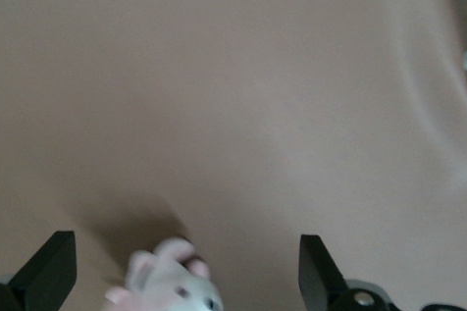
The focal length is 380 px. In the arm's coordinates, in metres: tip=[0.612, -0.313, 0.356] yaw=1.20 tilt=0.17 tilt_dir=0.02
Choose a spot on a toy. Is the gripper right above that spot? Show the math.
Toy: at (168, 305)
Spot straight below the gripper: (186, 98)
Gap right in the image ≈ -0.030 m
Gap up in the image ≈ -0.229 m
Image right, in the arm's axes = (cos(yaw), sin(yaw)) = (cos(1.20), sin(1.20)) = (0.362, 0.932)
Image up, in the arm's axes = (-sin(yaw), cos(yaw)) = (-0.932, 0.362)
Move = gap right × image right + gap up × image up = -0.030 × (0.362, 0.932) + (-0.229) × (-0.932, 0.362) = (0.203, -0.111) m
Target = tip + move = (0.612, -0.313) + (0.203, -0.111) = (0.815, -0.424) m
Distance to move = √(0.203² + (-0.111)²) = 0.231 m
Lined up (within 0.02 m)? 0.231 ≥ 0.02, so no
